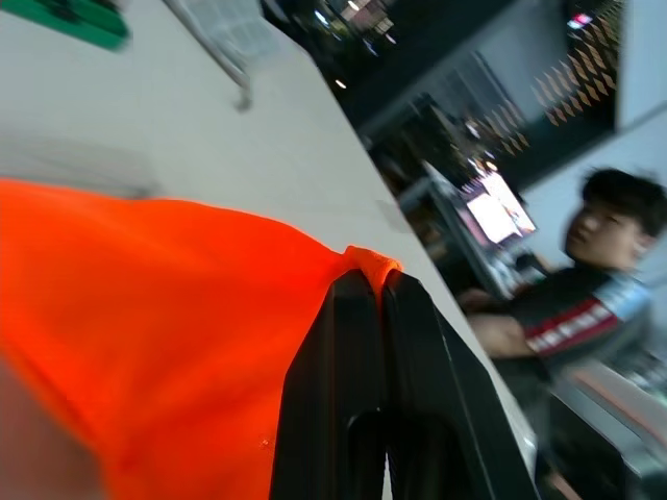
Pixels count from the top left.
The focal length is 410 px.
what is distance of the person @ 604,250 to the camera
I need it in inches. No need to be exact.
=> 36
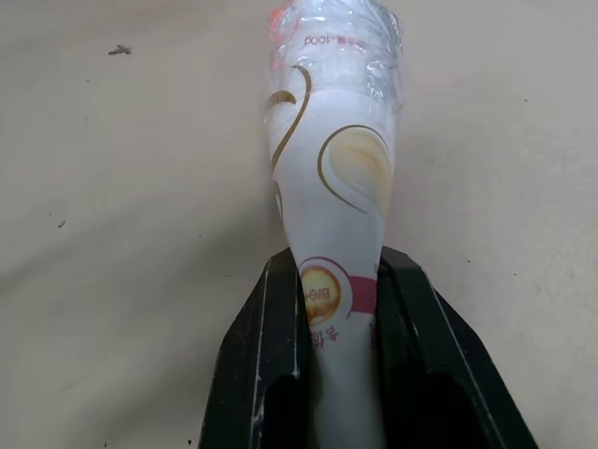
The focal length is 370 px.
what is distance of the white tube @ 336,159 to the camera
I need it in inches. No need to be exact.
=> 3
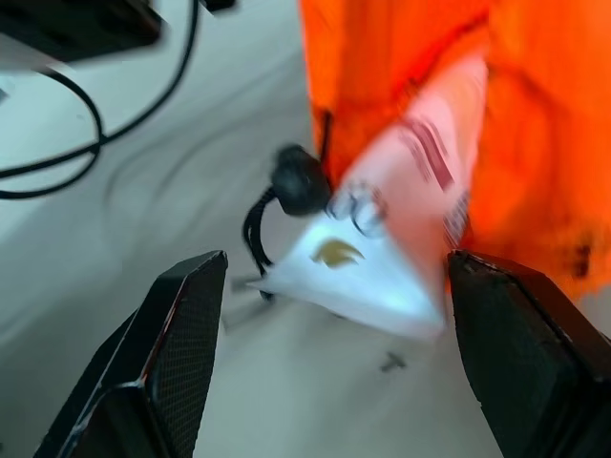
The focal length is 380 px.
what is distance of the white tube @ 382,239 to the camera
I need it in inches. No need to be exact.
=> 4
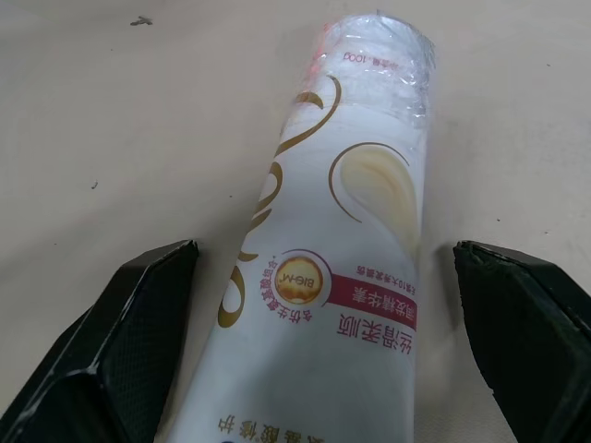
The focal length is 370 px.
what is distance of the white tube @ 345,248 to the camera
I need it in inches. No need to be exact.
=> 3
